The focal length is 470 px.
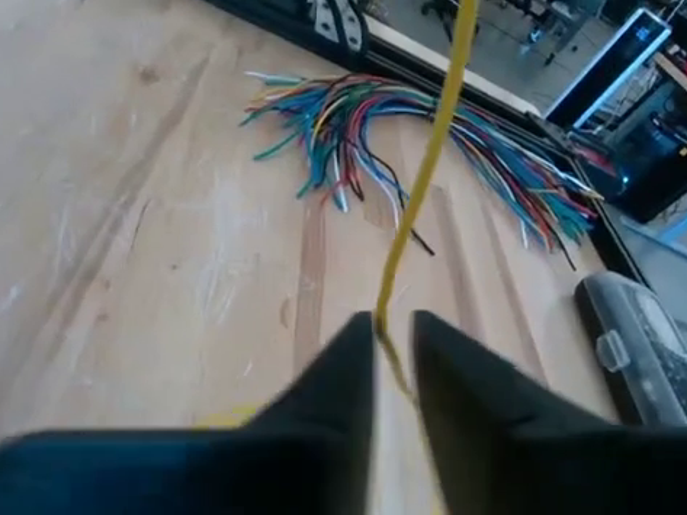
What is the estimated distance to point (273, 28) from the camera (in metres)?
0.42

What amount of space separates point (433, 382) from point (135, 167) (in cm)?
22.1

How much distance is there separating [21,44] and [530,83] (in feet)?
12.10

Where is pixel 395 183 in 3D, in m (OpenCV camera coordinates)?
(0.039, -0.055, 0.350)

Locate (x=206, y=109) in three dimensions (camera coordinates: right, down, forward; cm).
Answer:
(-9.1, -9.9, 31.3)

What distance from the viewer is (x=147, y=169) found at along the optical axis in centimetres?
25.6

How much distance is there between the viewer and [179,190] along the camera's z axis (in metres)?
0.26

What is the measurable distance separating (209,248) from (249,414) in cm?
8.8

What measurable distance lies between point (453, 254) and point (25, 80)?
0.28 metres

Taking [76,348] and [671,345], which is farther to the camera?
[671,345]

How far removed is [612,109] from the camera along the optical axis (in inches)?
127.50

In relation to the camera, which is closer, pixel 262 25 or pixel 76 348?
pixel 76 348

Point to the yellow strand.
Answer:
(384,318)

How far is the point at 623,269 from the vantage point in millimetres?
422

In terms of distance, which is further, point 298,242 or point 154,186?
point 298,242

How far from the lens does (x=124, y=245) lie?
0.719 feet

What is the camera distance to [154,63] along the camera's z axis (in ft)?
1.05

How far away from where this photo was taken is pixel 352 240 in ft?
0.97
